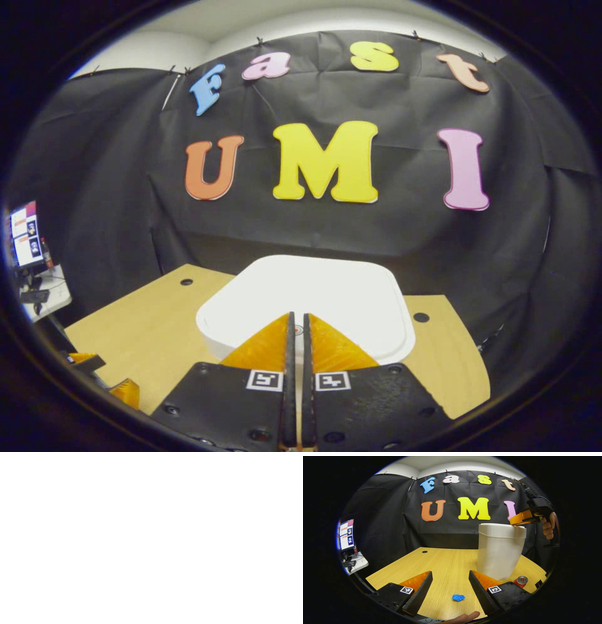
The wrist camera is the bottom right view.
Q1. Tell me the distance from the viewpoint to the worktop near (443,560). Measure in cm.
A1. 46.9

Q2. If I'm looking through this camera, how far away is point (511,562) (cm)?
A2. 21.5

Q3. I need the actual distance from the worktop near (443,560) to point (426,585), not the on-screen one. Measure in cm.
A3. 38.1

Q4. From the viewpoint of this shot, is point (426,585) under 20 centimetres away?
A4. Yes.

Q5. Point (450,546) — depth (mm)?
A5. 748

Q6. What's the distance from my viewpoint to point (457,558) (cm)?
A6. 50.3

